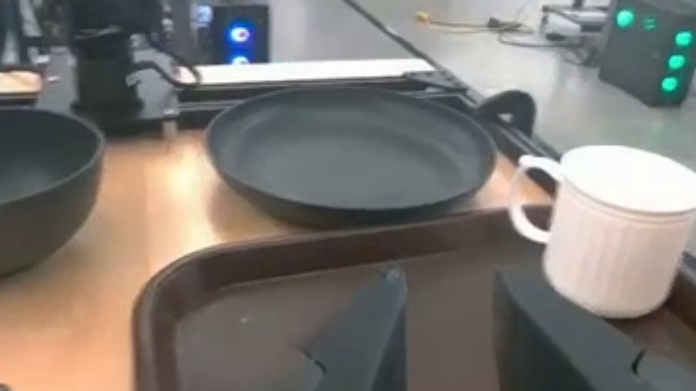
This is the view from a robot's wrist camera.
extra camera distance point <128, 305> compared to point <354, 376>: 0.33m.
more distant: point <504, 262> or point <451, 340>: Point <504, 262>.
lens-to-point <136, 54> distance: 0.62m.
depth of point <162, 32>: 0.61m.
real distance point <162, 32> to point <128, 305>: 0.30m.
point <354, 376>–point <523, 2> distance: 4.70m.
